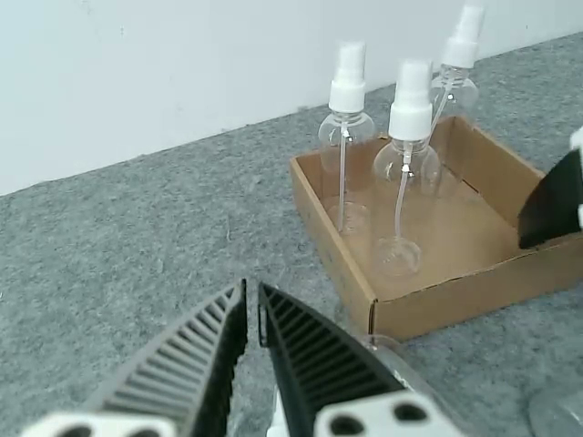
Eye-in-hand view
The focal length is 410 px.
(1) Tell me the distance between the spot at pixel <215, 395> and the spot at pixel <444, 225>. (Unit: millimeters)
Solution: 339mm.
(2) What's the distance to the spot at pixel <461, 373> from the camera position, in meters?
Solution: 0.282m.
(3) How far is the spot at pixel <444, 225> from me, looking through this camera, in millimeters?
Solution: 387mm.
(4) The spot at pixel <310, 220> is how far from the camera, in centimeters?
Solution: 37.5cm.
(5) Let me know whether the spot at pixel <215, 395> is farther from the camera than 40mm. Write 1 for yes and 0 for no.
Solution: 1
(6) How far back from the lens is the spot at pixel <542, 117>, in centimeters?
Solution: 45.5cm.
